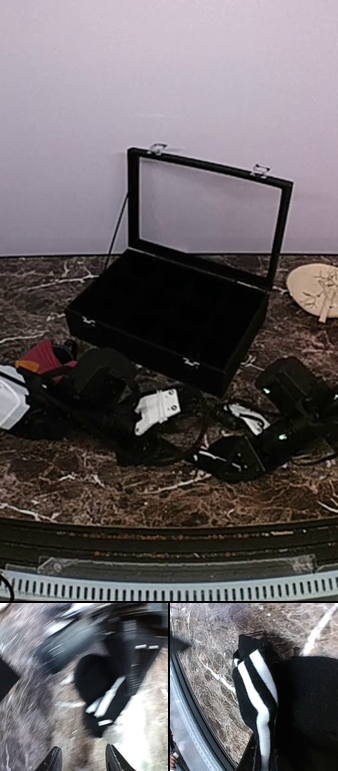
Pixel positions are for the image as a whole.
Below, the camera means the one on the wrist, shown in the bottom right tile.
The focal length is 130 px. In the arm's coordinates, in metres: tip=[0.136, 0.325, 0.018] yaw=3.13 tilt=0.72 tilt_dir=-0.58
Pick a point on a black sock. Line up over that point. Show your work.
Black sock: at (328, 715)
Spot straight below the gripper: (275, 731)
Gap right in the image ≈ 0.036 m
Gap up in the image ≈ 0.023 m
Image right, in the arm's axes = (cos(yaw), sin(yaw)) = (cos(3.13), sin(3.13)) = (-1.000, 0.012)
Image up, in the arm's axes = (-sin(yaw), cos(yaw)) = (-0.012, -1.000)
Move = gap right × image right + gap up × image up = 0.036 × (-1.000, 0.012) + 0.023 × (-0.012, -1.000) = (-0.036, -0.023) m
Goal = tip + move = (0.136, 0.325) + (-0.036, -0.023) = (0.100, 0.302) m
Distance to move = √((-0.036)² + (-0.023)²) = 0.043 m
Already lined up (within 0.02 m)? 0.043 ≥ 0.02, so no
